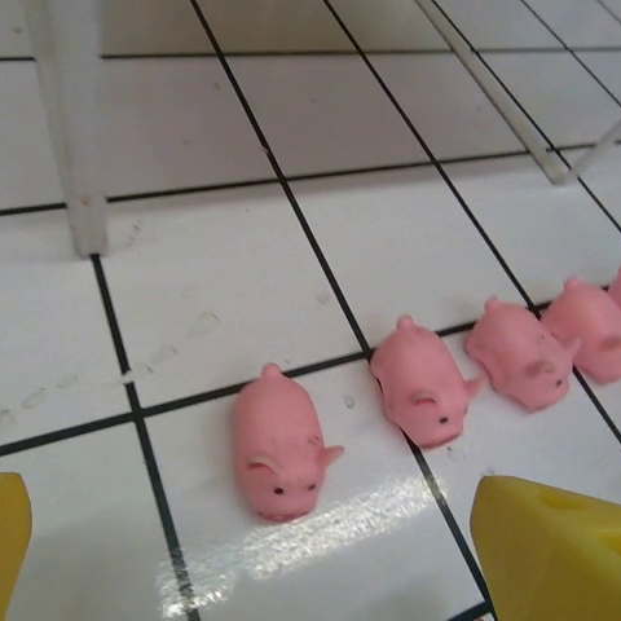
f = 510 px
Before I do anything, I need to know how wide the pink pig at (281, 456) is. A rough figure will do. Looks like 33 mm.
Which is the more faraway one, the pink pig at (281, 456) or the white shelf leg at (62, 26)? That would be the pink pig.
